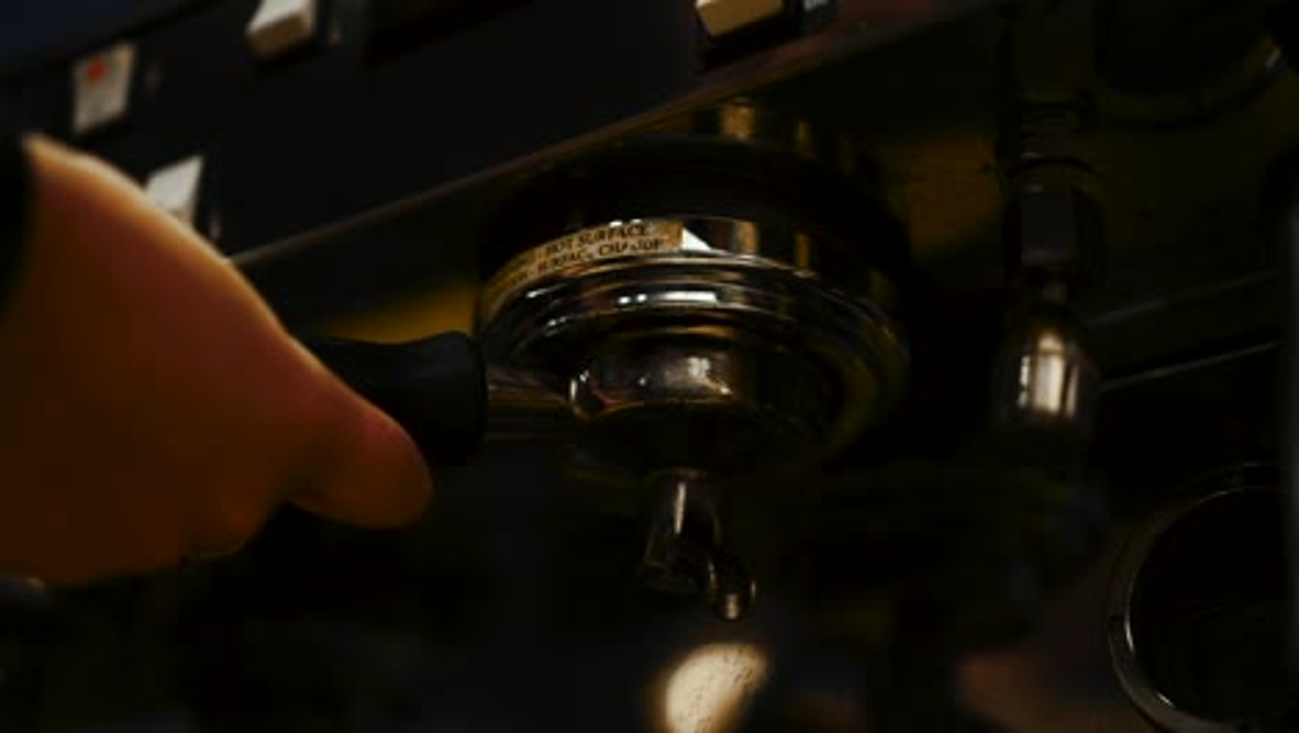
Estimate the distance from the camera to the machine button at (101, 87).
635 mm

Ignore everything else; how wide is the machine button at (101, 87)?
16 mm

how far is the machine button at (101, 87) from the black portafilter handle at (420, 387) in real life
186 mm

